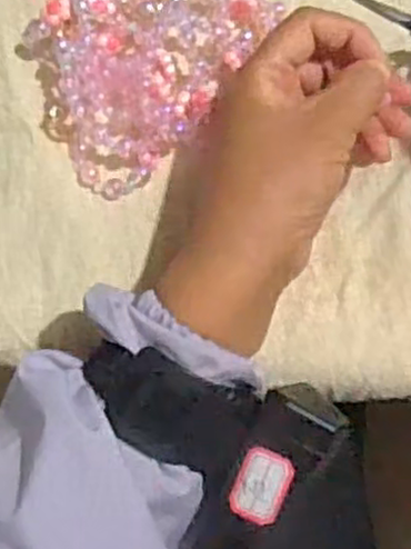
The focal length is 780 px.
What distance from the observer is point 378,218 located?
1.252ft

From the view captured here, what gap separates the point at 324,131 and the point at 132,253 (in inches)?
4.51

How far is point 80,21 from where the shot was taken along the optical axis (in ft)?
1.23

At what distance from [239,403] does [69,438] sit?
67mm

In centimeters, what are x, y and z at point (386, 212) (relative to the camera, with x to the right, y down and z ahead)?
(8.8, -3.0, 38.1)

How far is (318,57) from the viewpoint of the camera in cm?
35.4

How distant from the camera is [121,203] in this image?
384 millimetres

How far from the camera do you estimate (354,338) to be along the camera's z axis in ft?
1.23

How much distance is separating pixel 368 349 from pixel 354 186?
0.08 metres

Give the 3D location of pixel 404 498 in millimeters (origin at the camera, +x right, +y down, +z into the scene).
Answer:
(212, 235, 875)

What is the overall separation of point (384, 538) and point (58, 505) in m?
0.64

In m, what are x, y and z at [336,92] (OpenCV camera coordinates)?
(0.056, -0.078, 0.331)

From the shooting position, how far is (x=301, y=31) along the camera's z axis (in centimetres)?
34.3

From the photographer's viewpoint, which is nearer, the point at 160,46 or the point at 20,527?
the point at 20,527

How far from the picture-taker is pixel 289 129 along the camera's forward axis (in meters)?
0.32

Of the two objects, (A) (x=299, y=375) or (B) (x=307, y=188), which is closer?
(B) (x=307, y=188)

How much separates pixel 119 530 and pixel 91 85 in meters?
0.20

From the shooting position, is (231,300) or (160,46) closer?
(231,300)

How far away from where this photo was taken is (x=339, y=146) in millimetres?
324

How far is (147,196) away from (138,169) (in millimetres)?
14

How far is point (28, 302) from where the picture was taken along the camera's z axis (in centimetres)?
37.9
